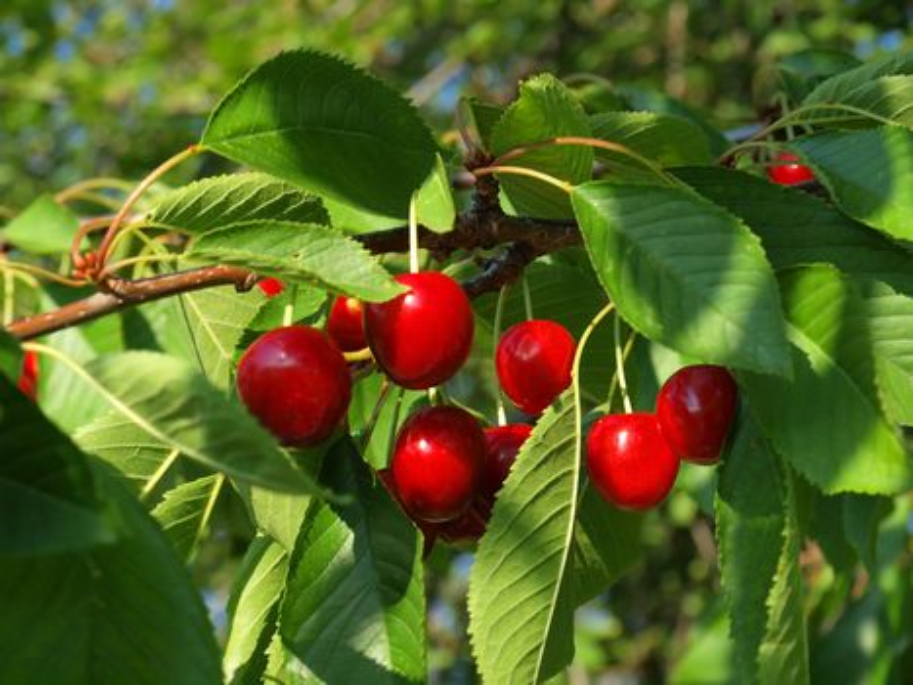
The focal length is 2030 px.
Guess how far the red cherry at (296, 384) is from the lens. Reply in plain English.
Roughly 35.0 cm.
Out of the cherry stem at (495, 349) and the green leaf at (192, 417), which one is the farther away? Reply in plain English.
I'd go with the cherry stem.
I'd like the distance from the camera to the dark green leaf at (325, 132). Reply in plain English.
I'd estimate 38.9 cm.
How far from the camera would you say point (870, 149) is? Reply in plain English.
Close to 39.8 cm.
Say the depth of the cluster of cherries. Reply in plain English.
The camera is 37.6 cm from the cluster of cherries.
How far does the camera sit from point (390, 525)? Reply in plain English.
The depth is 37.3 cm.
